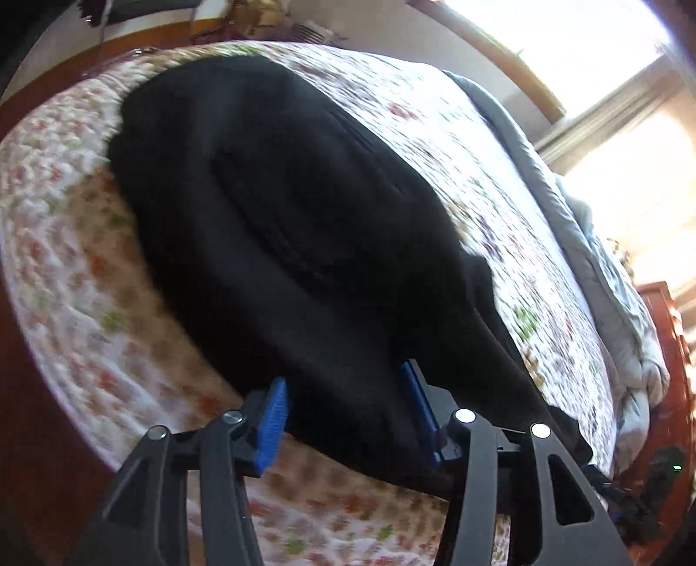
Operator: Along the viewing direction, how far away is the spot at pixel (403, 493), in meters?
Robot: 0.138 m
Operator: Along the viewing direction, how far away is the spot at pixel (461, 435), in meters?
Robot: 0.067 m
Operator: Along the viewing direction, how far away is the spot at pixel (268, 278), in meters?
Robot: 0.124 m
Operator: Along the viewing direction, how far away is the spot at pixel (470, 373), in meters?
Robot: 0.137 m
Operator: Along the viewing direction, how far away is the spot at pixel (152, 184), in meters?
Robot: 0.107 m
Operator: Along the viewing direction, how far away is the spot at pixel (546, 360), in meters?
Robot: 0.318 m
